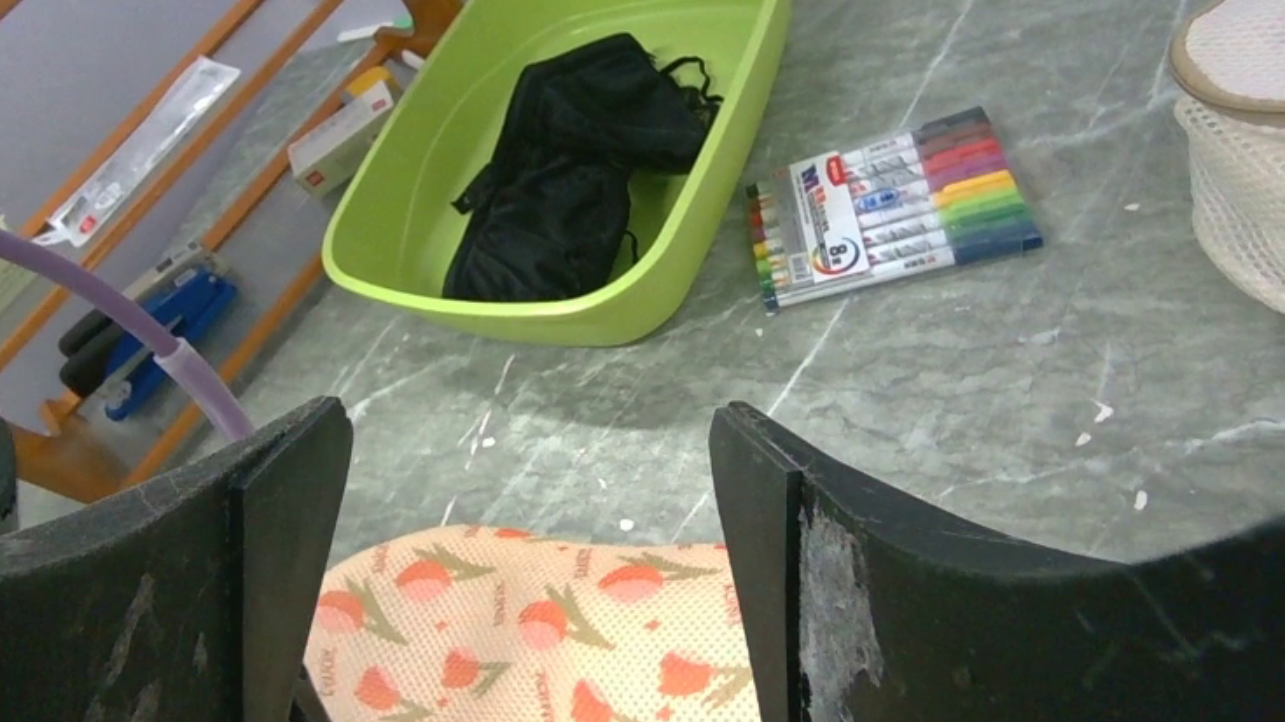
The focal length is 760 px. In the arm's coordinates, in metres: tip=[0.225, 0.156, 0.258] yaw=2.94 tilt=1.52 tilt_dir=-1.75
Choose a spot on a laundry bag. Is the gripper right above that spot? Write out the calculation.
Laundry bag: at (1231, 39)
Going straight down, the gripper lands at: (798, 679)
Offset right in the picture ≈ 0.237 m
Offset up in the picture ≈ 0.211 m
Picture right, in the arm's axes = (cos(yaw), sin(yaw)) = (cos(2.94), sin(2.94)) = (-0.980, 0.200)
Picture up, in the arm's axes = (-sin(yaw), cos(yaw)) = (-0.200, -0.980)
Move = offset right * picture right + offset up * picture up = 0.237 * (-0.980, 0.200) + 0.211 * (-0.200, -0.980) = (-0.274, -0.159) m
Target = tip + move = (0.225, 0.156) + (-0.274, -0.159) = (-0.049, -0.003) m
Distance to move = sqrt((-0.274)^2 + (-0.159)^2) = 0.317 m
Lined up (within 0.02 m)? 0.317 >= 0.02, so no
